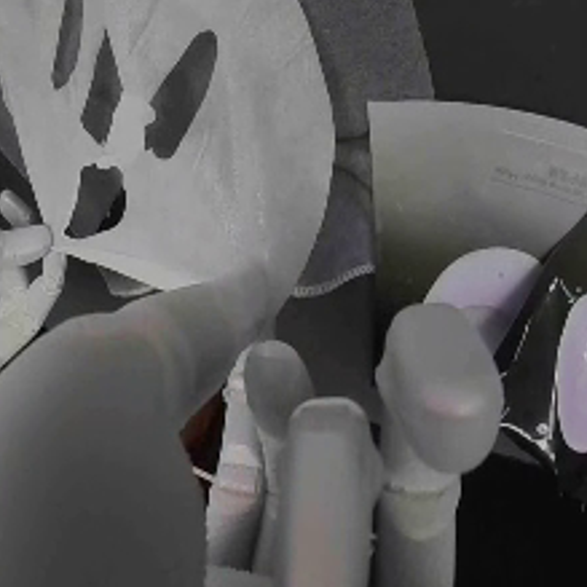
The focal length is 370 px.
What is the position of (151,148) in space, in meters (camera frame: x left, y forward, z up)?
(0.078, 0.198, 0.071)

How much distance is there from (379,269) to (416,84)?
8.7 centimetres

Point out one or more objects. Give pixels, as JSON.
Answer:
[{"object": "pale packet", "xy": [526, 194]}]

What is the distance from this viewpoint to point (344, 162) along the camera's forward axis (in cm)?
17.1

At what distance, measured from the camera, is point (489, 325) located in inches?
7.85

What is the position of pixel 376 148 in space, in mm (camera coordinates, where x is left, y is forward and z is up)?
(-38, 161, 51)

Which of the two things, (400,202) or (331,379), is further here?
(331,379)

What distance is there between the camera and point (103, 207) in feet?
0.808

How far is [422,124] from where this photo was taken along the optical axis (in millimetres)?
149

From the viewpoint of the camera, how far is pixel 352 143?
6.50 inches

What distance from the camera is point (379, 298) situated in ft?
0.729

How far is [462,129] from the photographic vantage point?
144 mm

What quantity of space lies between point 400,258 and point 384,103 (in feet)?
0.234

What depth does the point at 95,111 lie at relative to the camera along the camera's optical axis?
0.191 metres

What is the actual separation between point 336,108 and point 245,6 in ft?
0.165

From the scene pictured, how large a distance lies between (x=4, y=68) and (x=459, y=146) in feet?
0.846
